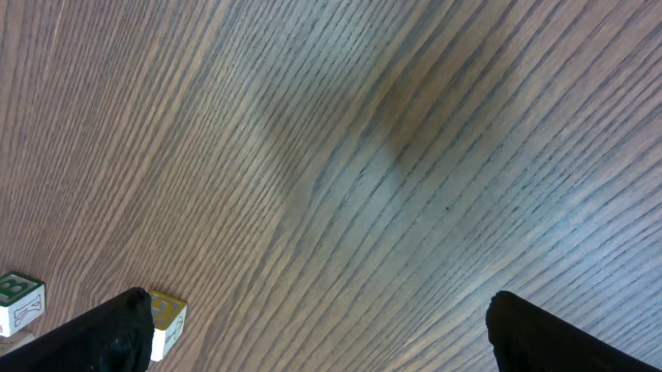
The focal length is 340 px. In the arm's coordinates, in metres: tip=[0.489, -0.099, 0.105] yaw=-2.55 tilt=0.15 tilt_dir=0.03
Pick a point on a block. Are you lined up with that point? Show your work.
Block: pixel (22, 288)
Where the gripper would land: (353, 181)
Offset right in the image ≈ -0.254 m
Offset up in the image ≈ -0.099 m
Image right, in the arm's axes = (cos(yaw), sin(yaw)) = (cos(-2.55), sin(-2.55)) = (-0.830, -0.558)
Image up, in the arm's axes = (-sin(yaw), cos(yaw)) = (0.558, -0.830)
Move = offset right · image right + offset up · image up = -0.254 · (-0.830, -0.558) + (-0.099) · (0.558, -0.830) = (0.156, 0.224) m
New position = tip + move = (0.489, -0.099) + (0.156, 0.224) = (0.645, 0.125) m
Length of the move = √(0.156² + 0.224²) = 0.273 m
Lined up (within 0.02 m)? 0.273 ≥ 0.02, so no
